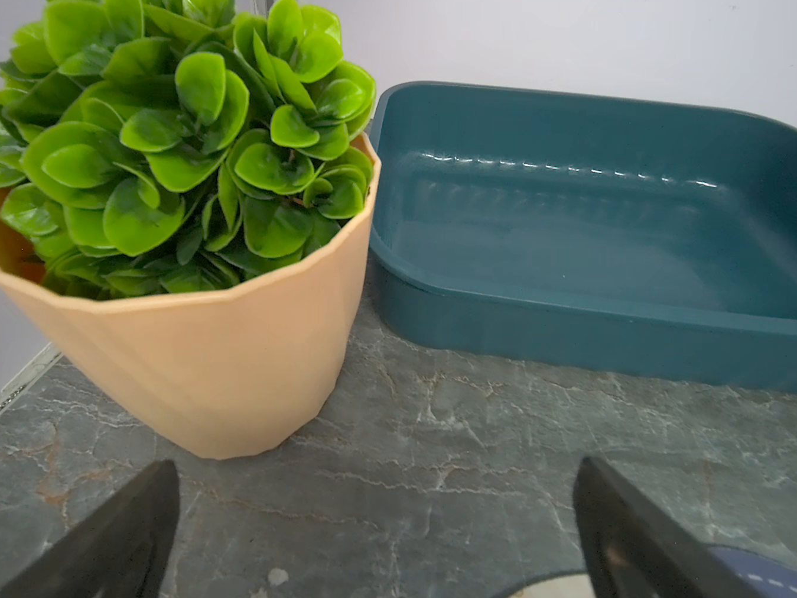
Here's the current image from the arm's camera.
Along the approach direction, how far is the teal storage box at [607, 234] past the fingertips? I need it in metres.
Roughly 0.240 metres.

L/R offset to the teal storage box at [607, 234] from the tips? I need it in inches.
Around 7.9 inches to the right.

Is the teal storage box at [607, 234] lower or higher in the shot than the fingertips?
The teal storage box at [607, 234] is higher in the shot.

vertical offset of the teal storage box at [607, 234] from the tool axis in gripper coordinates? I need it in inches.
It's 1.8 inches down.

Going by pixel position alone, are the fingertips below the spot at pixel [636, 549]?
No.

